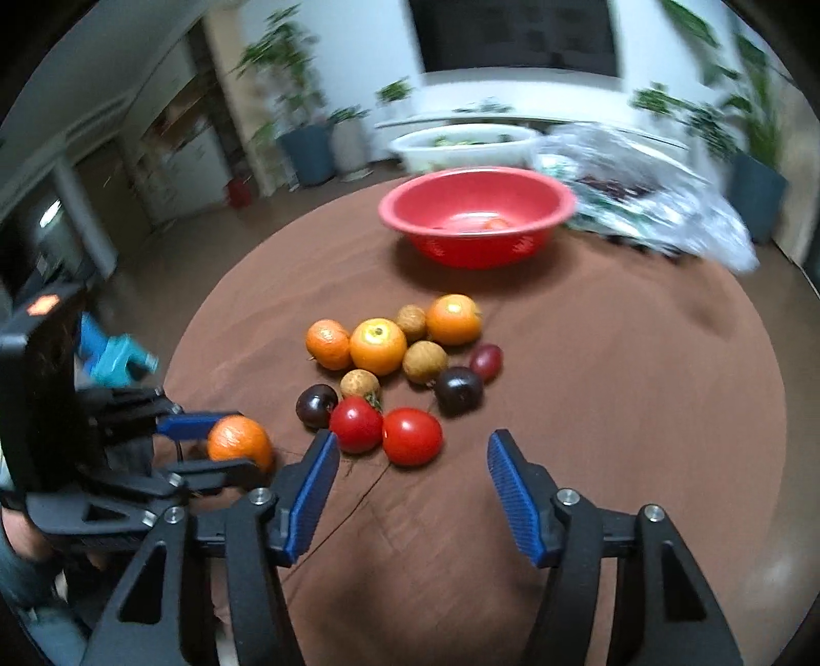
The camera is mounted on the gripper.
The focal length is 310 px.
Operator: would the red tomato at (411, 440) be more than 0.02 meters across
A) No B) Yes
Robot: B
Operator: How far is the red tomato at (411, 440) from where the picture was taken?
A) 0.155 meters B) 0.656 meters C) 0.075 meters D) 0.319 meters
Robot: A
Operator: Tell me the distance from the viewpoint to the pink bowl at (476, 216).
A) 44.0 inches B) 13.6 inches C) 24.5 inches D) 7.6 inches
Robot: B
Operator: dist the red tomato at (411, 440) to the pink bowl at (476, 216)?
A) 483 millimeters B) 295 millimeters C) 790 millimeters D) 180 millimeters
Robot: B
